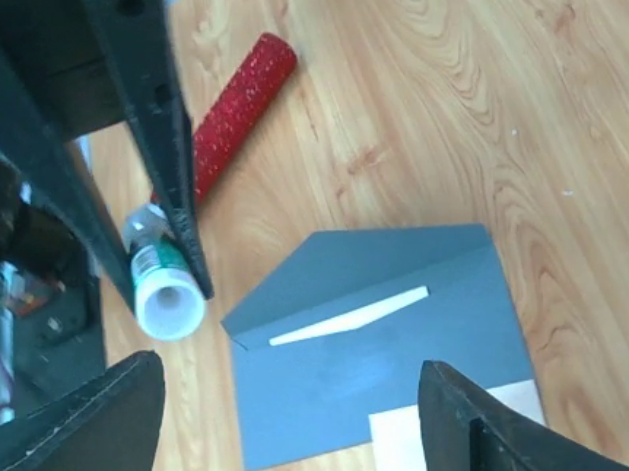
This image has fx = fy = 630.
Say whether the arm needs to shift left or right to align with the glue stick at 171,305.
Left
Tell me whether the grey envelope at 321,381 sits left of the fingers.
No
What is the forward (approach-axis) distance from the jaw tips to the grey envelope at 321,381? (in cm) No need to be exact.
17 cm
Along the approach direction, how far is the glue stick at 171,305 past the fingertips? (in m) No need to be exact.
0.03 m
